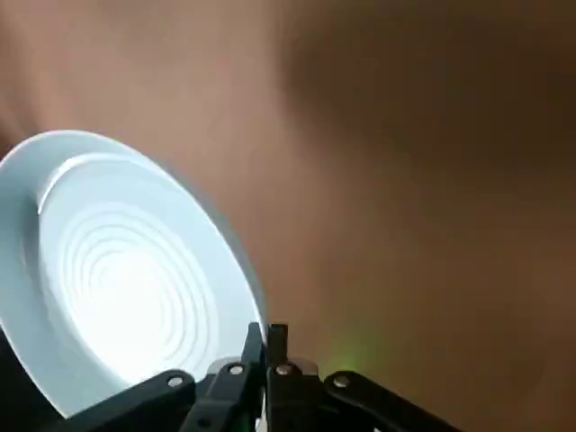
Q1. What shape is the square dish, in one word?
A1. Round

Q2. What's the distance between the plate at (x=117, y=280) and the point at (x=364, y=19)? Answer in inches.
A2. 7.7 inches

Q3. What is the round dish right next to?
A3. The round dish is right next to the gripper's fingers.

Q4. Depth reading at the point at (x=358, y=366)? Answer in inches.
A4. 15.6 inches

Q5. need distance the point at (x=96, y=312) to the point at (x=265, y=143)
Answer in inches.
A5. 6.3 inches

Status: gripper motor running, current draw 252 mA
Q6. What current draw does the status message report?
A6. 252 mA

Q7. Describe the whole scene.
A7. A pale, round dish with faint circular rings is tilted at the left, with a bright glare on it. Black gripper fingers with visible screws reach in from the bottom edge. Behind them is a plain brown surface with soft shadows.

